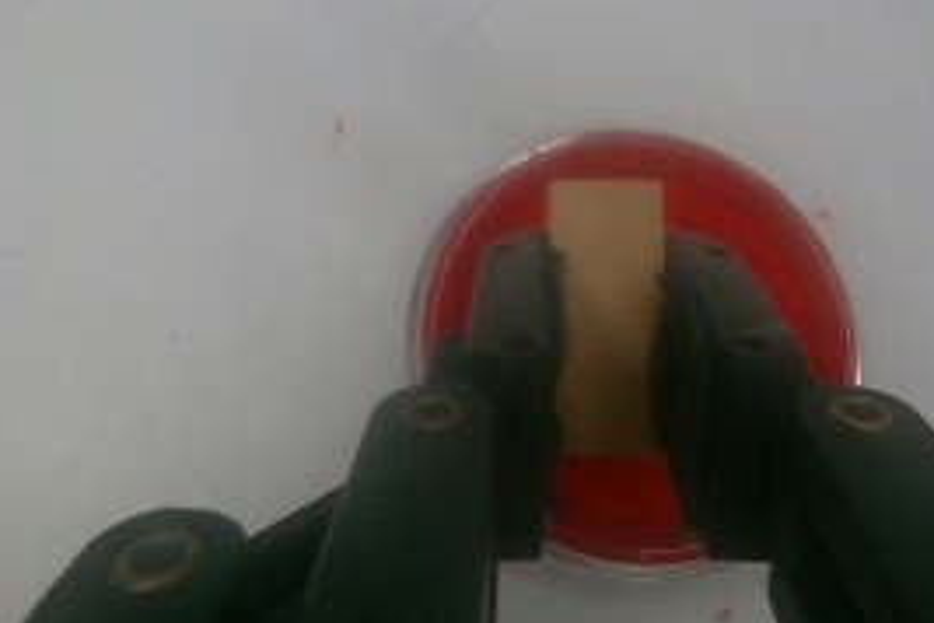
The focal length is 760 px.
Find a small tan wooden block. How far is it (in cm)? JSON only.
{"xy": [606, 218], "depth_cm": 10.0}
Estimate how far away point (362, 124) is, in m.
0.15
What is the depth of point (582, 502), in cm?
12.2
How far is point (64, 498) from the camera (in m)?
0.13
